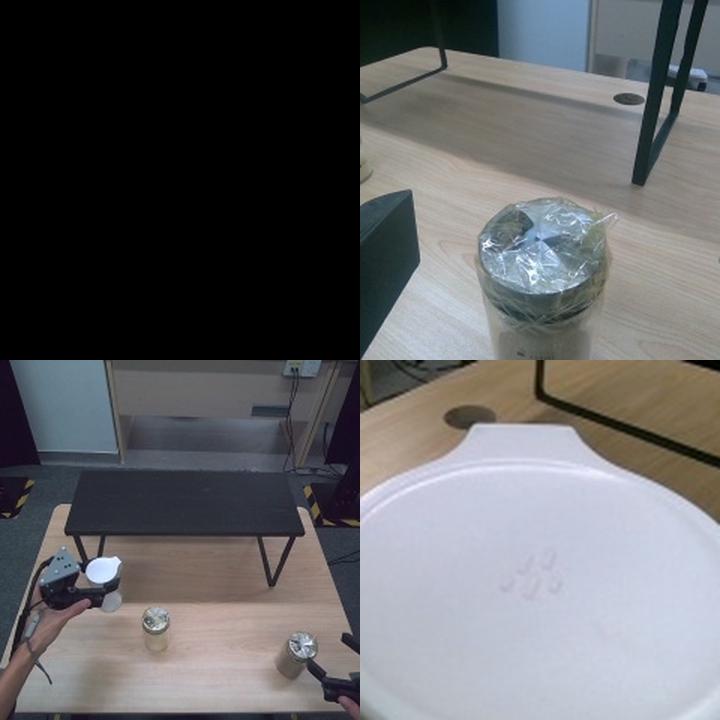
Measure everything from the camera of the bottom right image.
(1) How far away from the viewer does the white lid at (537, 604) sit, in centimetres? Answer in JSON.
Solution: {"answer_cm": 7}
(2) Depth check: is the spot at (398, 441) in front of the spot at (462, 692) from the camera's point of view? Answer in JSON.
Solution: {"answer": false}
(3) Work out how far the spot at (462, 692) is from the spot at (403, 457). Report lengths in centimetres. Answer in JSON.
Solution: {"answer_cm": 51}
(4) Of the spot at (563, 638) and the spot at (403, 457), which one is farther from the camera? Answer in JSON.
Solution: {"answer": "spot at (403, 457)"}
